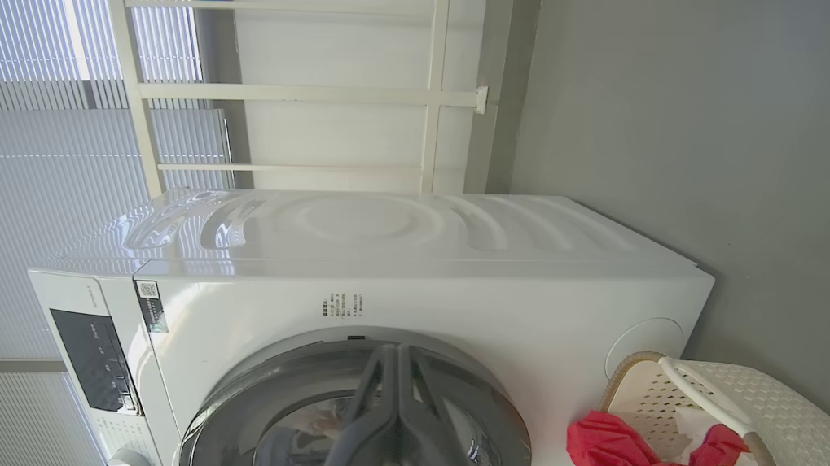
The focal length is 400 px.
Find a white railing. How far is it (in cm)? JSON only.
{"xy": [427, 96], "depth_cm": 98.7}
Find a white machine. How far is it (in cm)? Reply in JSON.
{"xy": [224, 306], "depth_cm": 41.2}
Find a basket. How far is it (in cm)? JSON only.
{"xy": [814, 462], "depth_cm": 29.8}
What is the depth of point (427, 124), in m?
1.002
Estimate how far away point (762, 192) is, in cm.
40.8
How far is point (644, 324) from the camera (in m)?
0.454
